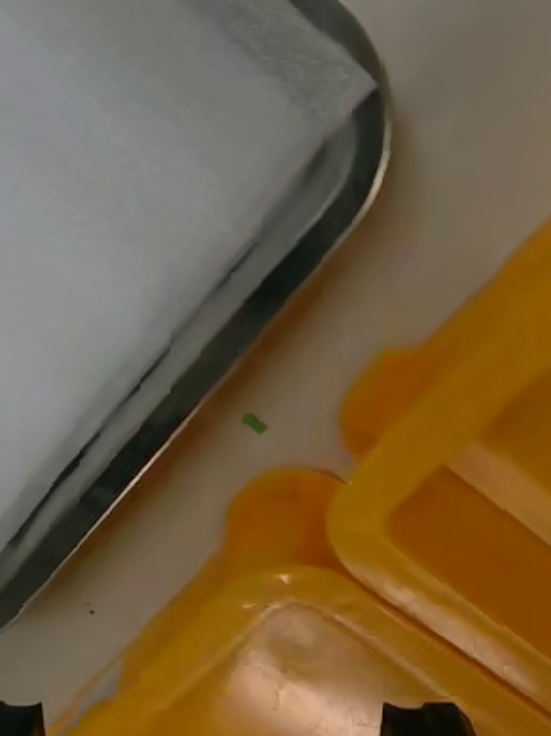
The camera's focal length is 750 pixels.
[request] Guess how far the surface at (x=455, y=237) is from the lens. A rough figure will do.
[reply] Its depth is about 0.23m.
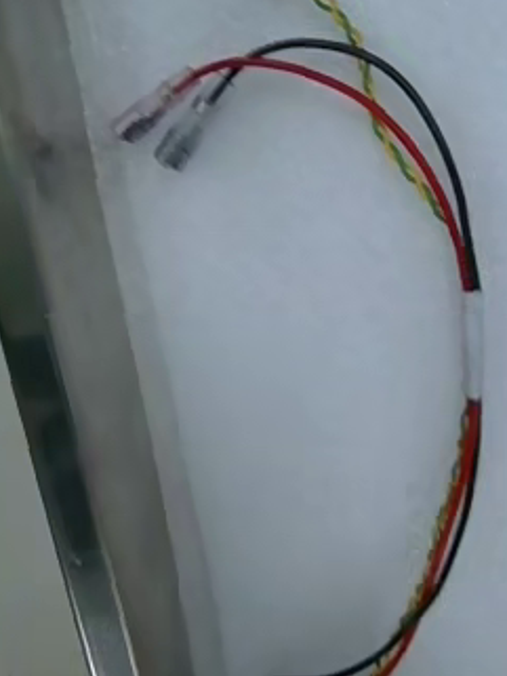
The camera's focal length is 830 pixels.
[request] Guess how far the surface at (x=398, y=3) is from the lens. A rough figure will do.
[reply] Its depth is about 0.17m.
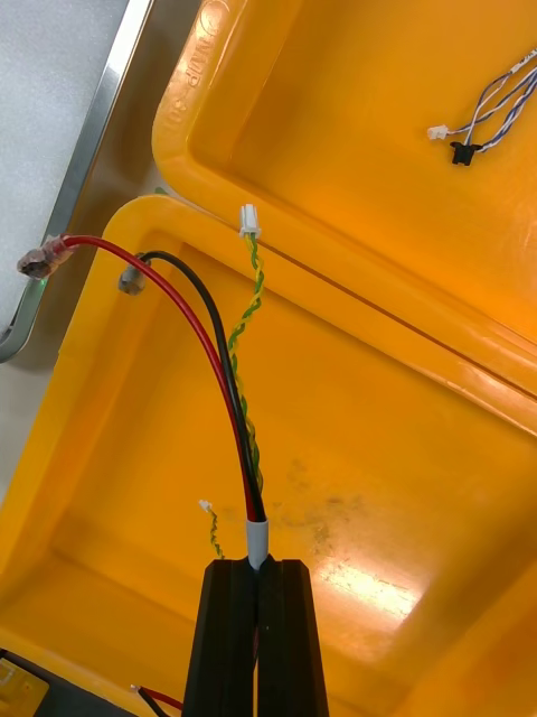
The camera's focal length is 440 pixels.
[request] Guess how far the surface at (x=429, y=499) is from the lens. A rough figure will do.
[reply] Its depth is about 0.29m.
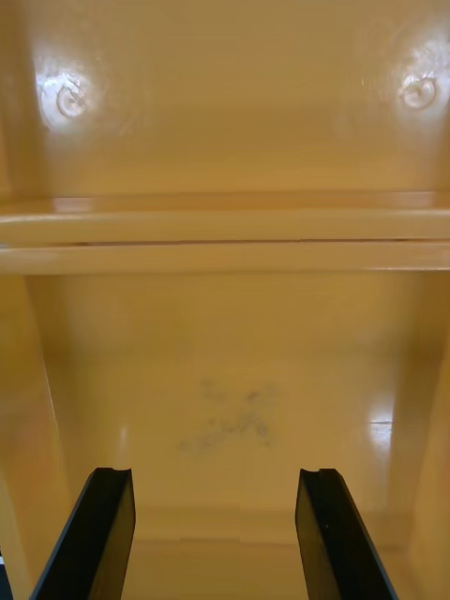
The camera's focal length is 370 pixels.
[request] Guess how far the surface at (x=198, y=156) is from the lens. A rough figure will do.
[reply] Its depth is about 0.23m.
